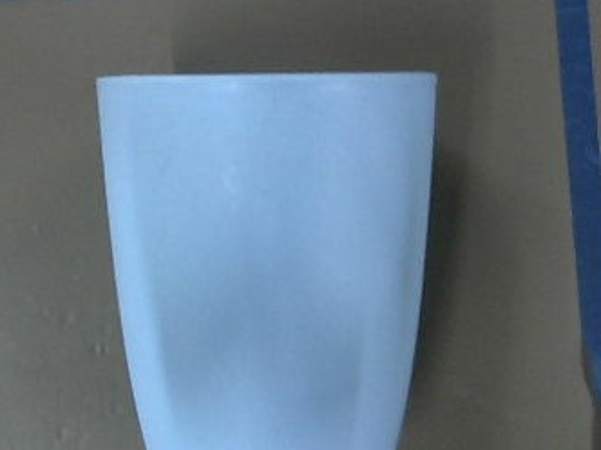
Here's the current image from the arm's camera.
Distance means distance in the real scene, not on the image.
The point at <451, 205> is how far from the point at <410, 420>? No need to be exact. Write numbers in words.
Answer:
Six centimetres
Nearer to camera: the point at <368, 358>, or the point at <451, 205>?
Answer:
The point at <368, 358>
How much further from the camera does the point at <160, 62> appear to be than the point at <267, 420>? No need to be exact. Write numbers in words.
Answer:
Three centimetres
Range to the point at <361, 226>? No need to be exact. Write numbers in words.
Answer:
Nineteen centimetres
